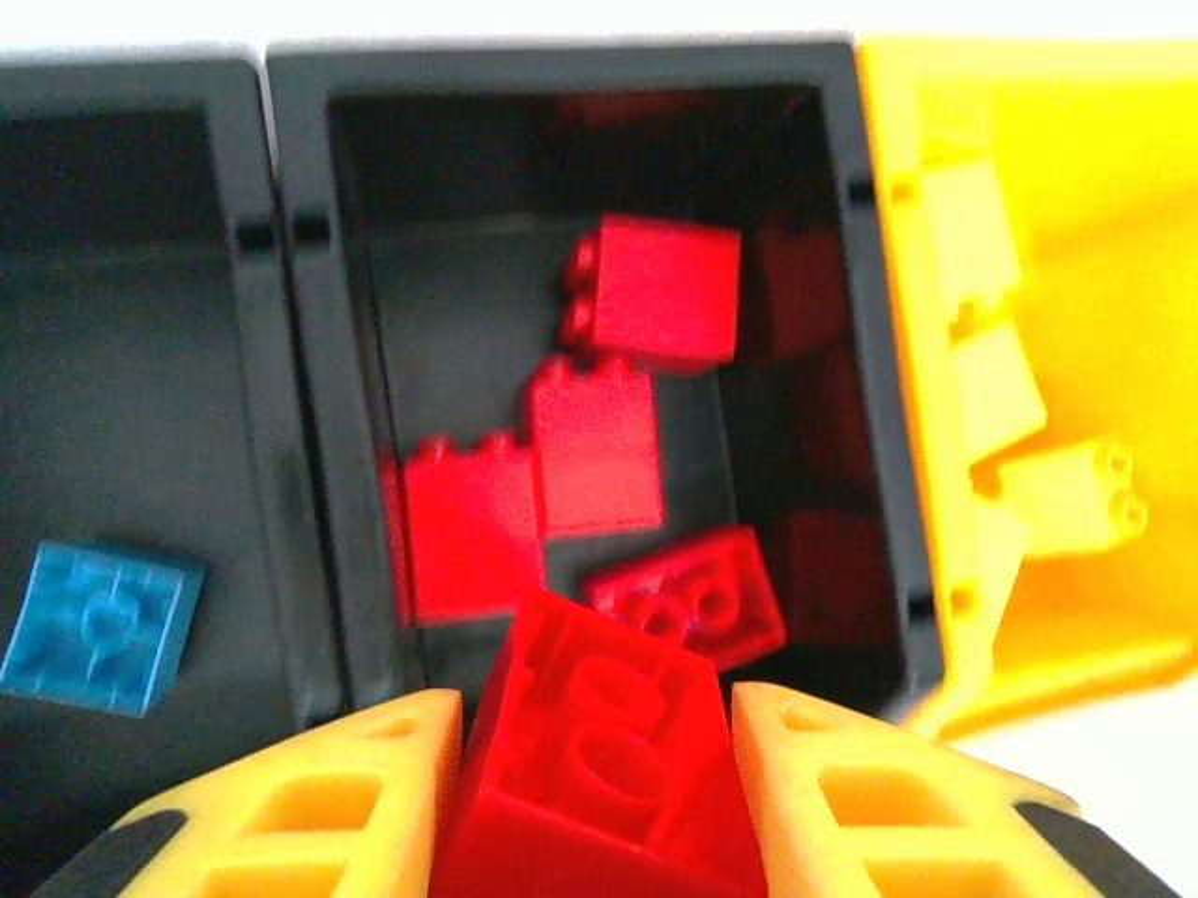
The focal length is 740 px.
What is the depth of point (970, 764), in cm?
6.8
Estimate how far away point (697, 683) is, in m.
0.084
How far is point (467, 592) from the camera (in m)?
0.177
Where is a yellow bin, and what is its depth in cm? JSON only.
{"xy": [1037, 163], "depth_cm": 22.0}
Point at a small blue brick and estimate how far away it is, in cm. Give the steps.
Position in the image: (105, 612)
Edge pixels: (79, 704), (121, 550)
Size in the image = sqrt((121 - 79)^2 + (704 - 550)^2) = 160 px
Actual size: about 3.6 cm
Depth = focal length * actual size / size in the image = 740 * 3.6 / 160 = 16.6 cm
